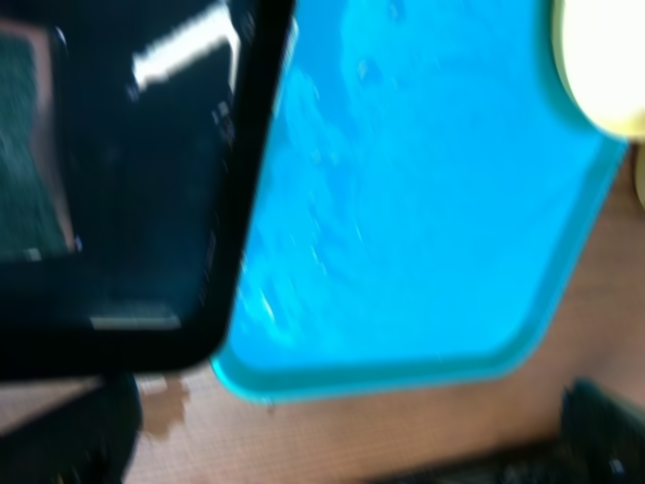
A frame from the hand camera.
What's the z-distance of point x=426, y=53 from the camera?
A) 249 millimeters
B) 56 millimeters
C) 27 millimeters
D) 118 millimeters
A) 249 millimeters
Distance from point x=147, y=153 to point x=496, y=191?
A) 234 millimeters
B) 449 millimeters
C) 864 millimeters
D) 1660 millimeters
A) 234 millimeters
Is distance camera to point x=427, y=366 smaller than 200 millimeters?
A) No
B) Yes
A) No
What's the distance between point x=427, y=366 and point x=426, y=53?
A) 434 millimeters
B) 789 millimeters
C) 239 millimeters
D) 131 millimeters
C) 239 millimeters
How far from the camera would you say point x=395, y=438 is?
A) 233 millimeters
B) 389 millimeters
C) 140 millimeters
B) 389 millimeters
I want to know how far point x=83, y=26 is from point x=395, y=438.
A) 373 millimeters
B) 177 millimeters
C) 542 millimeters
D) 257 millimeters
A) 373 millimeters
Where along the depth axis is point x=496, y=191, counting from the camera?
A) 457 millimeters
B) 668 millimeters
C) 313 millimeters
C) 313 millimeters
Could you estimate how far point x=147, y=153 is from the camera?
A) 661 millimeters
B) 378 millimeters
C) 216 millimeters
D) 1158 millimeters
C) 216 millimeters
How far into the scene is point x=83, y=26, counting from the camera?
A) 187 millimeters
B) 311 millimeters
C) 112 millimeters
A) 187 millimeters
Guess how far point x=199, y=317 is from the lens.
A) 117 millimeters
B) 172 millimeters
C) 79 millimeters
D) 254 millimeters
D) 254 millimeters
